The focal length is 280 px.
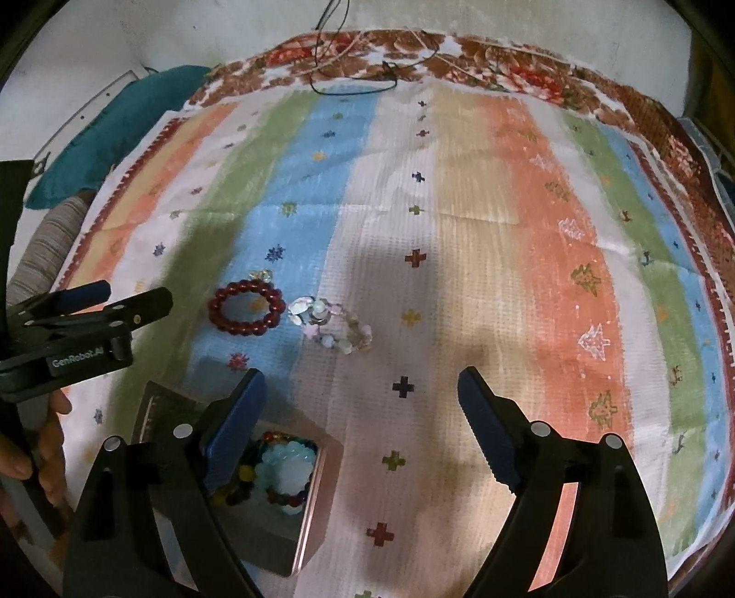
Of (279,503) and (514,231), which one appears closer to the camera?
(279,503)

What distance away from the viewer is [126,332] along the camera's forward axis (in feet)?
0.280

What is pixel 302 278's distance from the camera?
0.256 m

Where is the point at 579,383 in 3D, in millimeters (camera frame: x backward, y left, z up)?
(-185, -183, -71)

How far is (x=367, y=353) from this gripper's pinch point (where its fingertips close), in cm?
8.6

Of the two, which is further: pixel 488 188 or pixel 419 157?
pixel 419 157

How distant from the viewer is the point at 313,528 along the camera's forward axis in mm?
152

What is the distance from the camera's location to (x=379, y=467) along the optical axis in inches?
6.87

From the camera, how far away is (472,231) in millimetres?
260

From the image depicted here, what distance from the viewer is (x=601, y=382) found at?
0.181 metres

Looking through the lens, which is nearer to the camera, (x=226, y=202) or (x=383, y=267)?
(x=383, y=267)

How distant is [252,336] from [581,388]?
29.1 cm

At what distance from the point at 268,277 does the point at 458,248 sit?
18.3 cm

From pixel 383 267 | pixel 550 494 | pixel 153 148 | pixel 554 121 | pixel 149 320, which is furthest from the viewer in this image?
pixel 153 148

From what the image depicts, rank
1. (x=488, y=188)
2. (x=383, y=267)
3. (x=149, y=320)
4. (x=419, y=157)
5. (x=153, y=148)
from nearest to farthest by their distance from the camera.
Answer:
(x=149, y=320) → (x=383, y=267) → (x=488, y=188) → (x=419, y=157) → (x=153, y=148)

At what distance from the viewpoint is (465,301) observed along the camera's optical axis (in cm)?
22.9

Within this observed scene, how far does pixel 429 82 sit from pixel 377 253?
1.504 ft

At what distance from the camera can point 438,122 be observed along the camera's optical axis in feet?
1.193

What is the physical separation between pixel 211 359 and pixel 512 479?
24.5cm

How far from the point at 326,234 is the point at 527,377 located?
0.738ft

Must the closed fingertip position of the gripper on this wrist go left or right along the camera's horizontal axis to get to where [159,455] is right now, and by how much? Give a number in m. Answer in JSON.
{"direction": "left", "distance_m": 0.062}

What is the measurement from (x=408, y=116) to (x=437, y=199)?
20.7cm

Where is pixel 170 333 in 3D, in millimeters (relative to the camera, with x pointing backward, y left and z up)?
(-237, 200, -33)

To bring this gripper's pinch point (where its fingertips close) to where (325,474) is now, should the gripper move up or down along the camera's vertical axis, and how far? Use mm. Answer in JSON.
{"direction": "down", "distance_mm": 85}

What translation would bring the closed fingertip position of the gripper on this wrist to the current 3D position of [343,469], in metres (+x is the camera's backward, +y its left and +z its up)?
(-0.046, 0.018, -0.084)

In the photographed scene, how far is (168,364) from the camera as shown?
8.69 inches

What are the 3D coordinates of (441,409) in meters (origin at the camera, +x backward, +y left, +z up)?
(-0.189, -0.054, -0.079)
